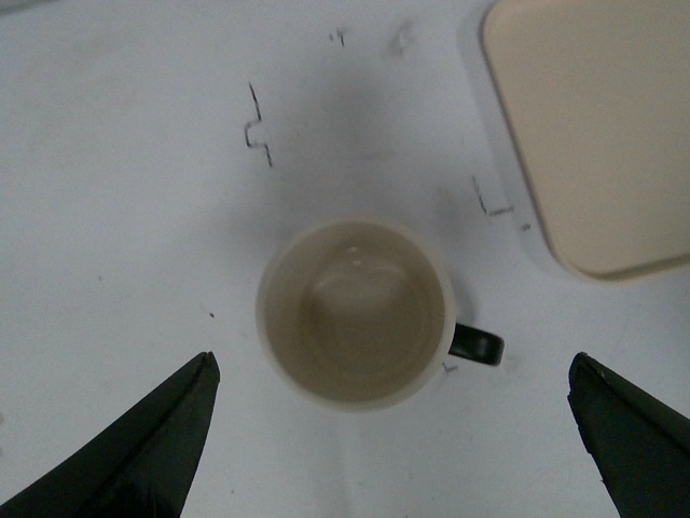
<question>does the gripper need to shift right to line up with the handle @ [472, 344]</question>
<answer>yes</answer>
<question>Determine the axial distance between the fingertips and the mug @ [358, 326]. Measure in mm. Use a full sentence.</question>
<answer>Depth-wise, along the approach, the mug @ [358, 326] lies in front of the fingers by 148 mm.</answer>
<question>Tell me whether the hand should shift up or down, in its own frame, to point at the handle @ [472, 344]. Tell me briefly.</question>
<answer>Go down.</answer>
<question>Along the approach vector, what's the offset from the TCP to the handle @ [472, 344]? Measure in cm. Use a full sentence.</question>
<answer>Only counting the approach direction, the handle @ [472, 344] is forward of the fingertip plane by 8.5 cm.</answer>
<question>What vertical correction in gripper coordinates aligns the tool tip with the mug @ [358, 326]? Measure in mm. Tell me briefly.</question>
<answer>It's 107 mm down in the gripper's frame.</answer>
